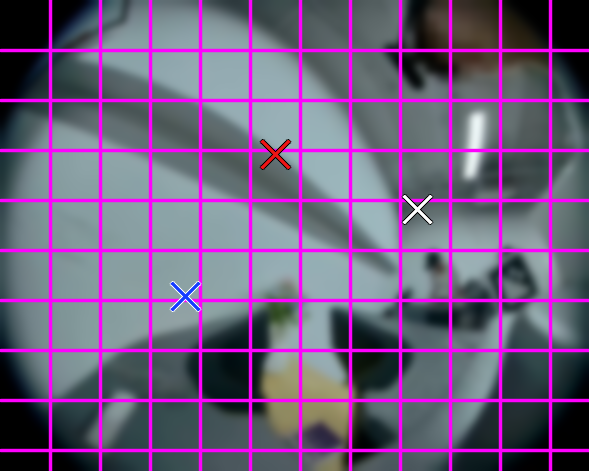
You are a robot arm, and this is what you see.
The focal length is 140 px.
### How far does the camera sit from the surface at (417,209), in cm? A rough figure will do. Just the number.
271

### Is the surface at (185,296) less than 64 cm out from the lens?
yes

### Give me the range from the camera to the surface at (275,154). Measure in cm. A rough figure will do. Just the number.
43

